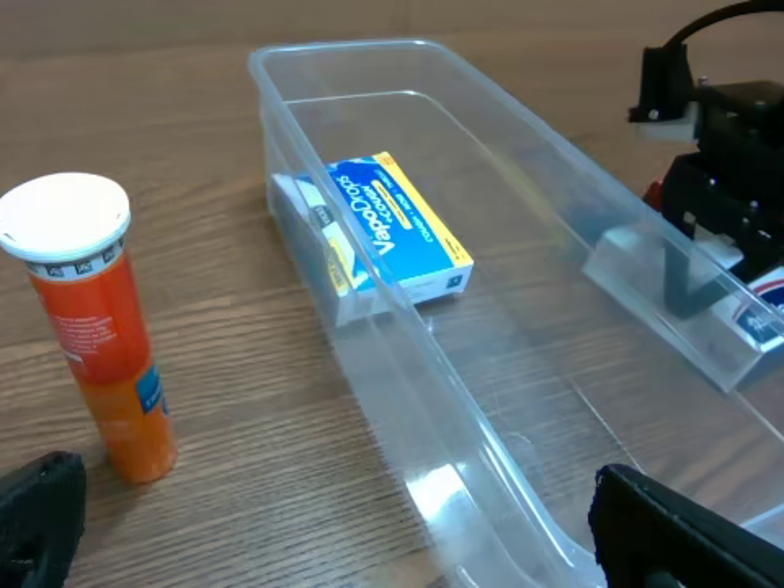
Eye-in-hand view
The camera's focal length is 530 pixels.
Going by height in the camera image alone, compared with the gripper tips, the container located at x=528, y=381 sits higher.
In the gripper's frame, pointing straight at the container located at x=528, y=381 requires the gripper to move down.
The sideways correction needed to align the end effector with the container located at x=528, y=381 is 10.2 centimetres to the right.
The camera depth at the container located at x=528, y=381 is 28.0 centimetres.
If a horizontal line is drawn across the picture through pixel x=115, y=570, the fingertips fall above it.
